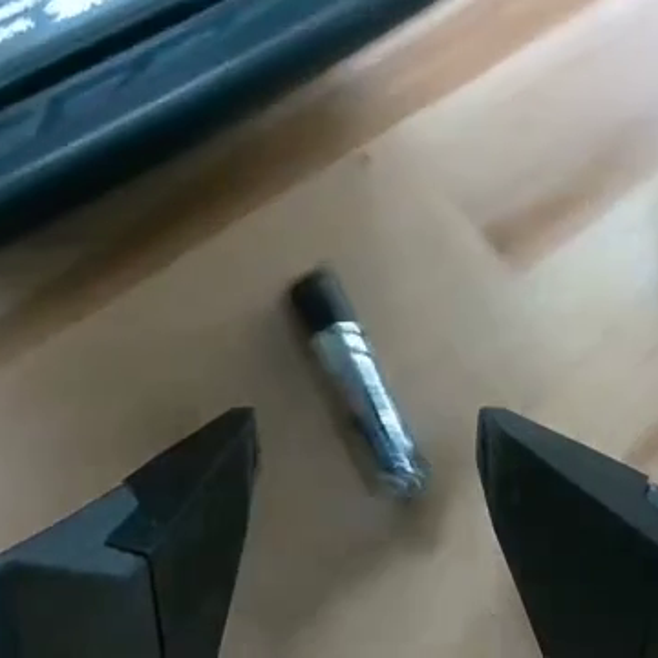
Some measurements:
Prompt: If we want the dark calculator and the small silver-and-black battery at (x=357, y=382) less likely to touch, which way should the small silver-and-black battery at (x=357, y=382) be nudged sideways in the picture, left or right?
Response: right

Prompt: If the hand sits mid-frame, which side of it, right or left, has more room to spare because of the dark calculator?
Response: right

